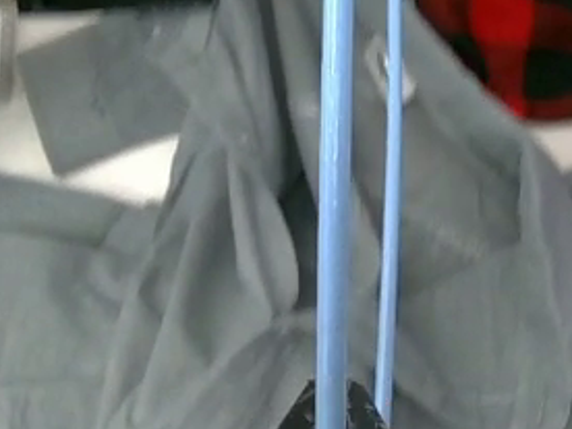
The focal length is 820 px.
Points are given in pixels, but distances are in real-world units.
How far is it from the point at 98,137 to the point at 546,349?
0.329 meters

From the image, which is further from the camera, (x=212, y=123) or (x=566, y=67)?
(x=566, y=67)

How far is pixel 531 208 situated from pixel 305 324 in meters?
0.118

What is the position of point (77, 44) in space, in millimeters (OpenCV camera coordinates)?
(-146, -119, 597)

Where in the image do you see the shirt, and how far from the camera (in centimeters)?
(206,297), 39.8 centimeters

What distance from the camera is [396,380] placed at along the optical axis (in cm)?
38.7

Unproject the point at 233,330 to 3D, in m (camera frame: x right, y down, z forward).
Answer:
(-0.024, 0.055, 0.383)

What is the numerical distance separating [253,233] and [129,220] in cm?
15.4

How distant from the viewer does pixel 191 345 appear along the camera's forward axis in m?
0.385

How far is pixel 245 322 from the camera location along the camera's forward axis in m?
0.378

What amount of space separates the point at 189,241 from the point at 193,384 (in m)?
0.075

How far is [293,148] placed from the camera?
404 mm

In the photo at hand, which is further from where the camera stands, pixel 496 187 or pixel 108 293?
pixel 108 293

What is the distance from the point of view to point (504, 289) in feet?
1.270

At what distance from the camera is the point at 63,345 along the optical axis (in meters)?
0.475

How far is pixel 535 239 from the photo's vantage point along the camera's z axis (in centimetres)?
37.2

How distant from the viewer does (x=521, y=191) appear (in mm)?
386
